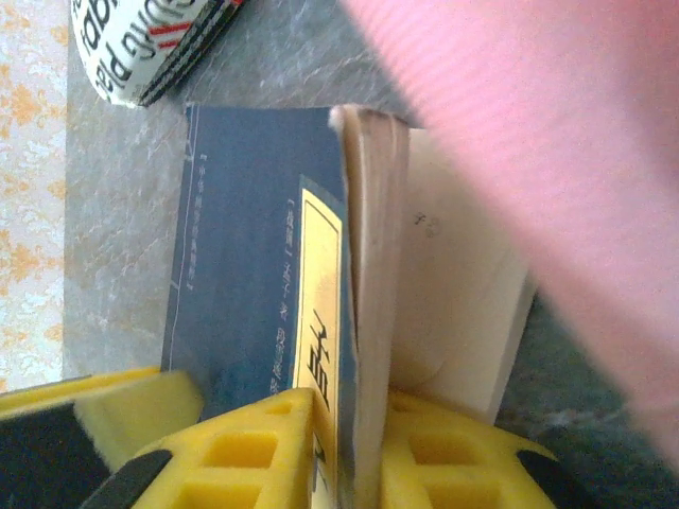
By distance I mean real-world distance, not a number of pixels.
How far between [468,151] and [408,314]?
0.036 meters

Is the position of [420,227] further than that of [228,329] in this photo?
No

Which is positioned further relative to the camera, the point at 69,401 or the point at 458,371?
the point at 69,401

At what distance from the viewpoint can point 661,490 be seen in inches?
2.37

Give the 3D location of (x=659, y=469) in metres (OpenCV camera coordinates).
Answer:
(0.046, 0.032, 0.060)

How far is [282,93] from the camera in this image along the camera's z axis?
0.402 feet

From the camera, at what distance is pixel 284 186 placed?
4.25 inches

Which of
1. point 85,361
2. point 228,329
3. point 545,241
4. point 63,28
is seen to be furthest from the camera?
point 63,28

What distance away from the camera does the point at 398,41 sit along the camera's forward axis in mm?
92

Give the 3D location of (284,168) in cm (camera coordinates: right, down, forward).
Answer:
(-1.5, -2.2, 10.8)

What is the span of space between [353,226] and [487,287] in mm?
30

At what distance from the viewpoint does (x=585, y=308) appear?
0.217 feet

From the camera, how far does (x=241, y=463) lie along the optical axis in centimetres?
7.2

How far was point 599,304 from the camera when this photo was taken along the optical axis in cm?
6.5

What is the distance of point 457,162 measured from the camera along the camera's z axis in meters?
0.081

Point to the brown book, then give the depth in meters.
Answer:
[371, 265], 0.063 meters

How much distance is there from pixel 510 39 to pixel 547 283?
4.3cm

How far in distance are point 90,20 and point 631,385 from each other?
0.635ft
